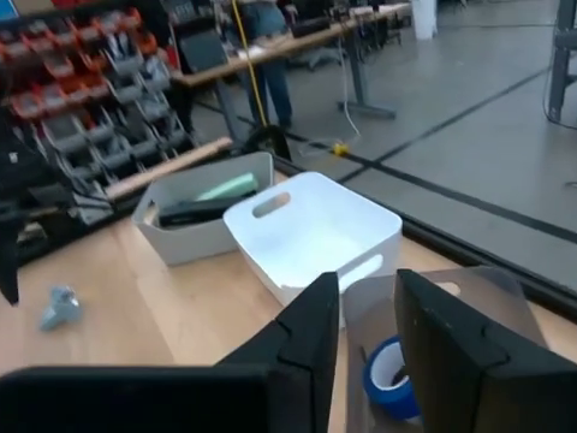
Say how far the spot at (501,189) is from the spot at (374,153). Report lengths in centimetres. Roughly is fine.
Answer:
90
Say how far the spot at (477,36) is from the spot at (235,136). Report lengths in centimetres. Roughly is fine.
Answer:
327
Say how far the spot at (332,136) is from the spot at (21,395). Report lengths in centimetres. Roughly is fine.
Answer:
301
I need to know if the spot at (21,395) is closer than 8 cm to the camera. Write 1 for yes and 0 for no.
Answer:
1
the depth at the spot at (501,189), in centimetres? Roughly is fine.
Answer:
186
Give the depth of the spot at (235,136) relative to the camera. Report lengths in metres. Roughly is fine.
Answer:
2.76
